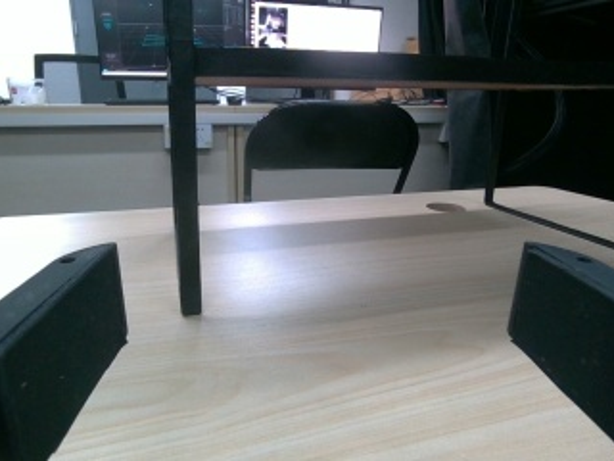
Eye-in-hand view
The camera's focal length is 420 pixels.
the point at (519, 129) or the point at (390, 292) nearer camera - The point at (390, 292)
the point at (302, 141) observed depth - 109.5 centimetres
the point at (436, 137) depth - 186.3 centimetres
